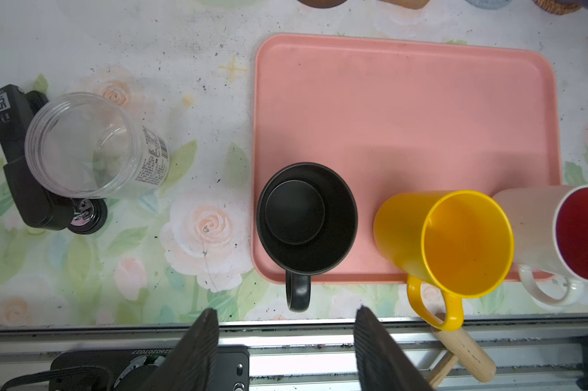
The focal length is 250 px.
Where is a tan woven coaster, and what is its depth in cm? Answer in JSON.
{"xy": [553, 7], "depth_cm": 33.7}
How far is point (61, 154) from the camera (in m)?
0.20
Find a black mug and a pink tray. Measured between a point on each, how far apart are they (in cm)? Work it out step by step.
Black mug: pixel (307, 210), depth ≈ 28.3 cm
Pink tray: pixel (418, 116), depth ≈ 31.1 cm
Offset in the image plane ≈ 17.7 cm
Depth offset = 31.1 - 28.3 = 2.8 cm
Total distance = sqrt(offset in the image plane^2 + depth offset^2) = sqrt(17.7^2 + 2.8^2) = 17.9 cm
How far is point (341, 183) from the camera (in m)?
0.20
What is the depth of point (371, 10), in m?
0.32
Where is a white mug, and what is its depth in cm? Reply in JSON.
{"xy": [571, 224], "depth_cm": 25.2}
